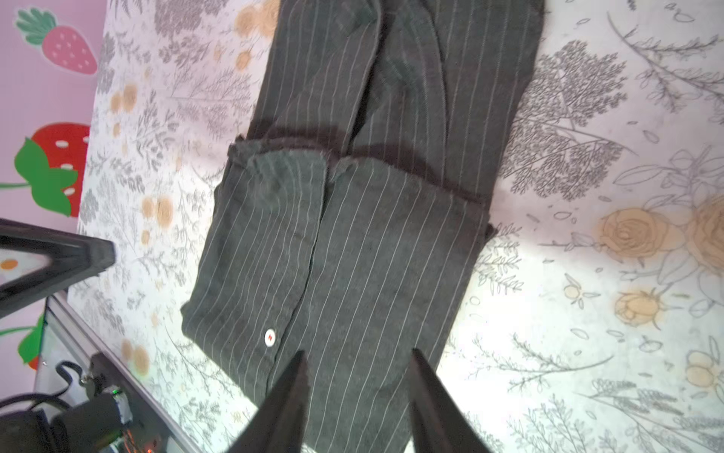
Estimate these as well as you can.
Q1. Fill the blank with left or right so the sentence is incorrect for the camera view: 'The gripper is not to the ___ of the white button at <270, 337>.'
Return JSON.
A1. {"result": "right"}

Q2. If a perception system reported the white button at <270, 337>'s side relative to the gripper in the camera view without error, which side would it report, left or right? Return JSON.
A2. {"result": "left"}

